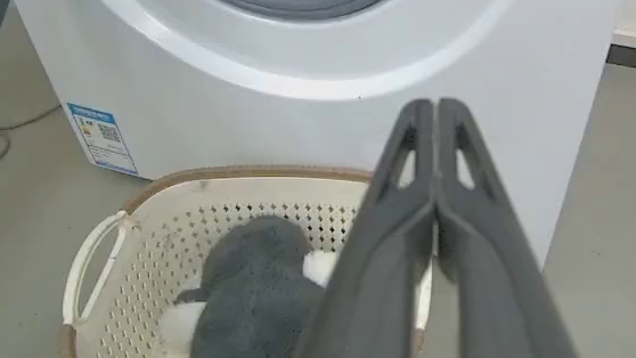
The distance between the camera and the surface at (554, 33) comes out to 40.5 cm.
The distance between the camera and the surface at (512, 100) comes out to 46.7 cm.
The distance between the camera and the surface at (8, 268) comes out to 78.1 cm.
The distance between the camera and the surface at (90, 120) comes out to 75.9 cm.
